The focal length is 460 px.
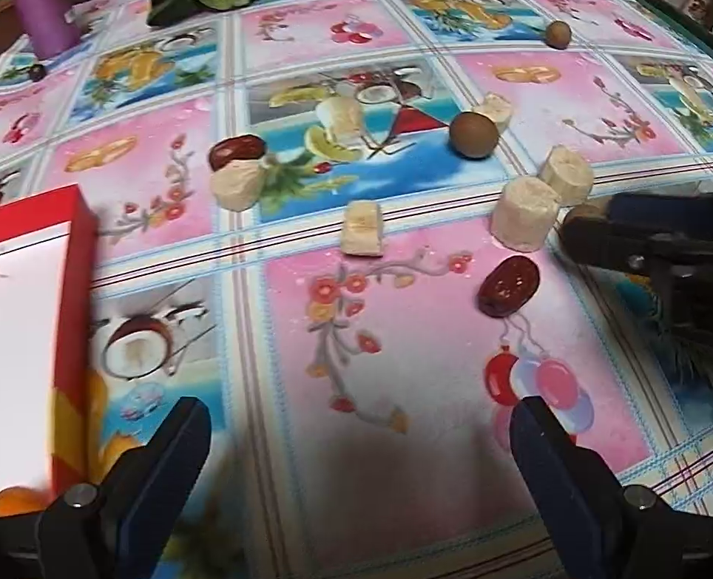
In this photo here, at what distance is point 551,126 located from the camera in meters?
0.240

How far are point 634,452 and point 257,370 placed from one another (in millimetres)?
143

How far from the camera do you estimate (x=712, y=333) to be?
0.091 metres

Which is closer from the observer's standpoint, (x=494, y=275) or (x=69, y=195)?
(x=494, y=275)

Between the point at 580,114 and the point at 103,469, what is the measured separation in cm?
31.5

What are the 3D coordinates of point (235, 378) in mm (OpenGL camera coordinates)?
(-45, -33, -162)

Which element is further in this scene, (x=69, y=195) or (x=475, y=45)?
(x=475, y=45)

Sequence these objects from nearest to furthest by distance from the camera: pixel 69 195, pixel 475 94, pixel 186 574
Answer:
pixel 186 574 < pixel 69 195 < pixel 475 94

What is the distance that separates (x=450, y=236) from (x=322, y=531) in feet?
0.427

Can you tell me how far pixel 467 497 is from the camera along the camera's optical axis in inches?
5.26

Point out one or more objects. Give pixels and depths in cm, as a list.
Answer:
- red tray [71,271]: 16.7 cm

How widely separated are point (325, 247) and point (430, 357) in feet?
0.219

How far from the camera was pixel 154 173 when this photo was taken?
0.762 ft

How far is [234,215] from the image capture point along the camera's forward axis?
8.26 inches

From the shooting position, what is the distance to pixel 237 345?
0.556 ft

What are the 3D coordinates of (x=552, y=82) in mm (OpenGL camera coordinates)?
(135, 142, -269)

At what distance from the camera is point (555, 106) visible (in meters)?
0.251

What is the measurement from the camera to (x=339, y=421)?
0.497 feet
